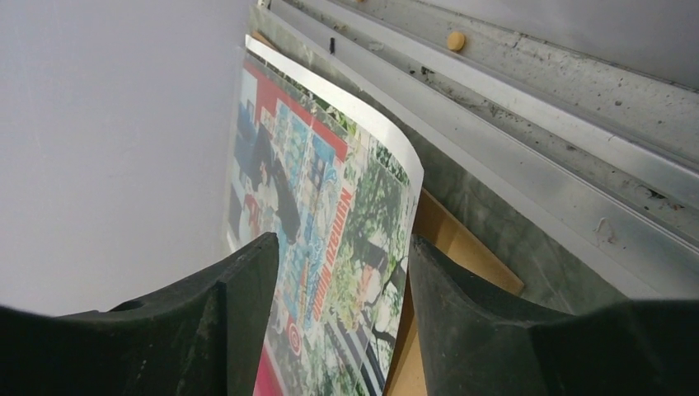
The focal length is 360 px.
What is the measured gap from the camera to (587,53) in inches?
6.09

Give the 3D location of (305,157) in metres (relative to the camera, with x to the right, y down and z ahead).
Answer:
(-0.041, -0.032, 0.294)

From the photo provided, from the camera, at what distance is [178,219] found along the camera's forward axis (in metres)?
0.576

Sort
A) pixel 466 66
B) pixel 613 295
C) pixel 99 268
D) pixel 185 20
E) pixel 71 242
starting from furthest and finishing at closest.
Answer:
pixel 99 268
pixel 71 242
pixel 185 20
pixel 466 66
pixel 613 295

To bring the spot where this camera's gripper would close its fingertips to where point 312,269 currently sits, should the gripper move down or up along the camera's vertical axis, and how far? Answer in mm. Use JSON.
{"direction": "down", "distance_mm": 39}

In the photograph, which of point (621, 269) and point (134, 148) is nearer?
point (621, 269)

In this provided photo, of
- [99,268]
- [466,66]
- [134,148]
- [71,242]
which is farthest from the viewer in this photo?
[99,268]

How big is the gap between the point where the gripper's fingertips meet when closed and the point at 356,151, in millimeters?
88

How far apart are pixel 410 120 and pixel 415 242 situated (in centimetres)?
8.5

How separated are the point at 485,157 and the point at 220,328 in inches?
5.23

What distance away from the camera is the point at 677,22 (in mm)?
128

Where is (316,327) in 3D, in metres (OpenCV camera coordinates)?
(-0.030, 0.103, 0.279)

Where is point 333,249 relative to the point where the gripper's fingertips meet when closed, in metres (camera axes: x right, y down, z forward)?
(-0.010, 0.019, 0.104)

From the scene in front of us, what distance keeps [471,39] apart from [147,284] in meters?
0.645

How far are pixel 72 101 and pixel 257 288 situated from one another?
45.4cm

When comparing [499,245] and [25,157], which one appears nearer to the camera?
[499,245]

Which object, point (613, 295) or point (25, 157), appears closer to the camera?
point (613, 295)

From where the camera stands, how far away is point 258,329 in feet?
0.388

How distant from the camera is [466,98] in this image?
7.23 inches

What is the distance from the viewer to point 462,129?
178mm

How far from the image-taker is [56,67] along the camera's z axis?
15.60 inches

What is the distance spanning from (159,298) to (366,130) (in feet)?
0.501

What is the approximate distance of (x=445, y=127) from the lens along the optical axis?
187mm

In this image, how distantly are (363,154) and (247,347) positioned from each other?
0.135m

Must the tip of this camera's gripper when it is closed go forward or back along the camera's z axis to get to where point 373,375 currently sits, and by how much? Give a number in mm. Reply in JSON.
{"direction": "forward", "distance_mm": 59}

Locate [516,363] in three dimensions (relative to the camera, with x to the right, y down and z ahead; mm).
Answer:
(24, 25, 53)

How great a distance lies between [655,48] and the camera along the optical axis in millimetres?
133
